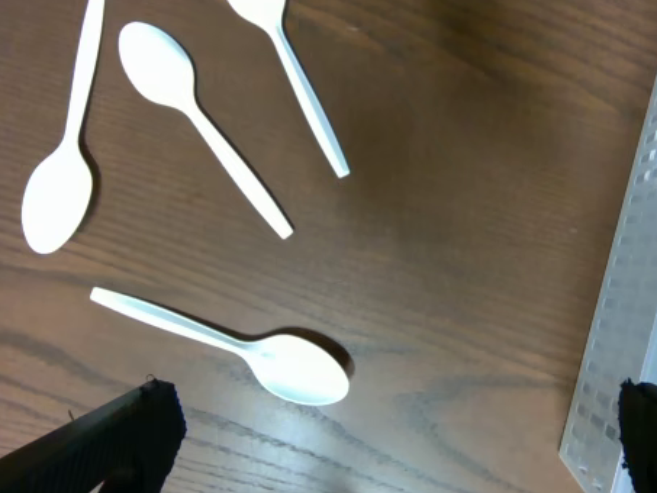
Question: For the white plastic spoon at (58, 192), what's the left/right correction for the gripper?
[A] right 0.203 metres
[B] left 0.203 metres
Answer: B

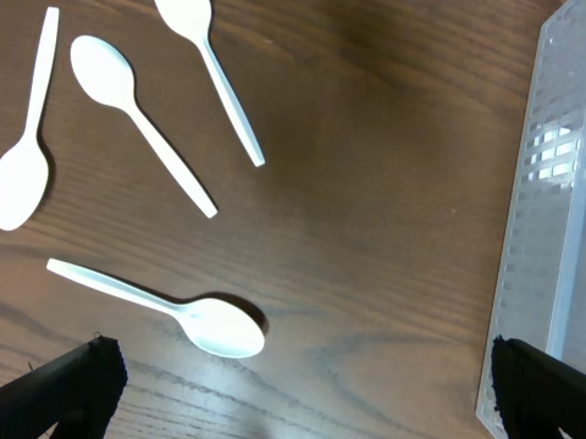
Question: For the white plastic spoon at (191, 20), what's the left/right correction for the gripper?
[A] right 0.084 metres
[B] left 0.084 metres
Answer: B

